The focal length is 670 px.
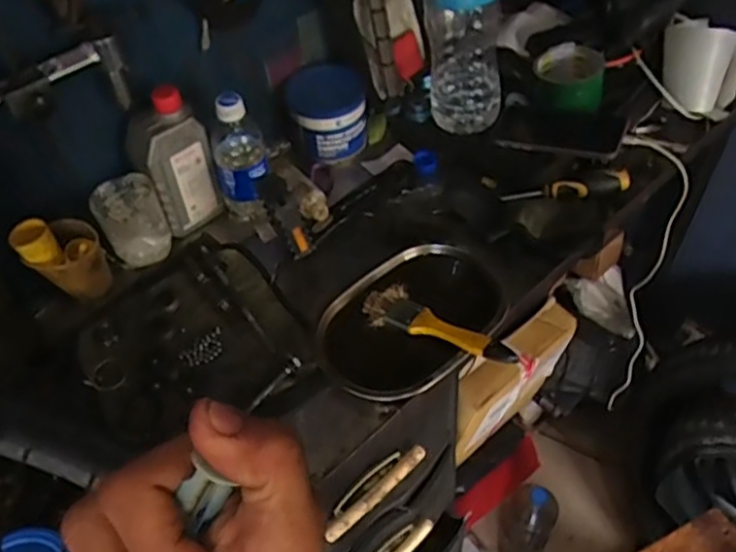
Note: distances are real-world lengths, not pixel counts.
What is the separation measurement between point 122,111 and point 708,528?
0.98 m

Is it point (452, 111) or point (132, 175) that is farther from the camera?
point (452, 111)

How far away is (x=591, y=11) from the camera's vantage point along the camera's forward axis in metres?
0.91

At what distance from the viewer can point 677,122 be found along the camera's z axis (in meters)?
0.91

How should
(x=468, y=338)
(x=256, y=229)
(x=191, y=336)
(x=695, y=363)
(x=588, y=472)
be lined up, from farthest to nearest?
(x=588, y=472) > (x=695, y=363) > (x=256, y=229) > (x=191, y=336) > (x=468, y=338)

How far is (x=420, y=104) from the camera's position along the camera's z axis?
872 mm

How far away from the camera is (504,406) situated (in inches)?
44.52

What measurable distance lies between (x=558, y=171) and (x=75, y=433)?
59.5cm

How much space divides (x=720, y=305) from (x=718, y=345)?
0.393ft

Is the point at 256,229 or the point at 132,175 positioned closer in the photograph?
the point at 132,175

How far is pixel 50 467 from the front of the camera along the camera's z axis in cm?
50.9

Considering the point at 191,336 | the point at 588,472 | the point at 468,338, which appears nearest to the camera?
the point at 468,338

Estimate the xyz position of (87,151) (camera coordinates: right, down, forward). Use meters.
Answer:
(-0.312, -0.139, 0.745)

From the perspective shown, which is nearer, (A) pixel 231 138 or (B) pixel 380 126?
(A) pixel 231 138

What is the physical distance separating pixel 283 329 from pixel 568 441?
1.03m

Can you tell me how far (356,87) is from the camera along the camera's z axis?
0.90 meters

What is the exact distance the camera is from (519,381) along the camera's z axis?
1085 mm

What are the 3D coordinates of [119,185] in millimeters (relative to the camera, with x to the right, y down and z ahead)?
(-284, -104, 765)

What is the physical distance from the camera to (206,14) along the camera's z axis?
0.73 meters

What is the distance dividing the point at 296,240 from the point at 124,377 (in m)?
0.23

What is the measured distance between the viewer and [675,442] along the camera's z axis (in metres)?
1.17

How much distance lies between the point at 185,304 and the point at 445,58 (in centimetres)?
43.3

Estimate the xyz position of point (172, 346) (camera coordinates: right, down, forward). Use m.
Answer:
(-0.211, 0.076, 0.722)
